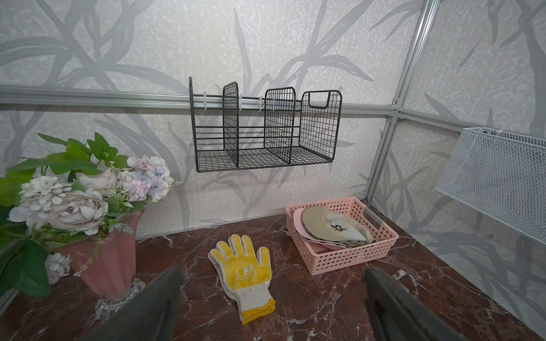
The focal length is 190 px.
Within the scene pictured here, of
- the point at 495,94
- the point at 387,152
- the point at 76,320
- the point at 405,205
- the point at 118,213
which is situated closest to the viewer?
the point at 118,213

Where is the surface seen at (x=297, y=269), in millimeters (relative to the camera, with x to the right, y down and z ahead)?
(73, 264, 540)

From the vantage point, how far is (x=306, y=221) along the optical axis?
567mm

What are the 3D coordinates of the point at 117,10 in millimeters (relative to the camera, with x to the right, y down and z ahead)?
(-329, -318, 409)

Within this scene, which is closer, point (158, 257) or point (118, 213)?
point (118, 213)

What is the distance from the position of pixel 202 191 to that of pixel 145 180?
298 millimetres

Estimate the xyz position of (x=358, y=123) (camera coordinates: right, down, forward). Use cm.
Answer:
(34.4, -17.2, 76.5)

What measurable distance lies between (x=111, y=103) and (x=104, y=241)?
0.31 m

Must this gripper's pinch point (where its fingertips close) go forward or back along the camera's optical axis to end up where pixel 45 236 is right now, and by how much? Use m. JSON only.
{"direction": "forward", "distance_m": 0.140}

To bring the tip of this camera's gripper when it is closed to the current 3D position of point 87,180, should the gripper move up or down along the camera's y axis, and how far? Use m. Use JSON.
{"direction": "up", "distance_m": 0.035}

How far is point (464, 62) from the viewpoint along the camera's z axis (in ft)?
1.94

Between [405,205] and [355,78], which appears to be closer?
[355,78]

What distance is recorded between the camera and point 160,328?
82 millimetres

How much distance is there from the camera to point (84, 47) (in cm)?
41.1

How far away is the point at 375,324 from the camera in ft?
0.29

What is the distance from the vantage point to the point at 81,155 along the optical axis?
321mm

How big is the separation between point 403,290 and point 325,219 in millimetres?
598

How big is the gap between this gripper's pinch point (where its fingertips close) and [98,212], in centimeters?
28.4

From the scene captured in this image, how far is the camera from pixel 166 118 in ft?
1.69

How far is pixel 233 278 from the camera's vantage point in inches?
19.01

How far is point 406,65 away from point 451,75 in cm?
15.0

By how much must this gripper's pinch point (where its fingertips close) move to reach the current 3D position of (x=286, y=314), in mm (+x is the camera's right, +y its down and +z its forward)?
(32, 258, 339)

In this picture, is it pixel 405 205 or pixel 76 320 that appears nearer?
pixel 76 320

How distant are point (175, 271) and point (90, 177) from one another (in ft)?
0.98

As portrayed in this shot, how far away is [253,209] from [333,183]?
0.37m

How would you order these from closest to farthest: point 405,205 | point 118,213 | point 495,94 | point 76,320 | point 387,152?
point 118,213
point 76,320
point 495,94
point 405,205
point 387,152

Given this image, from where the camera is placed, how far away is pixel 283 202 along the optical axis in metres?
0.78
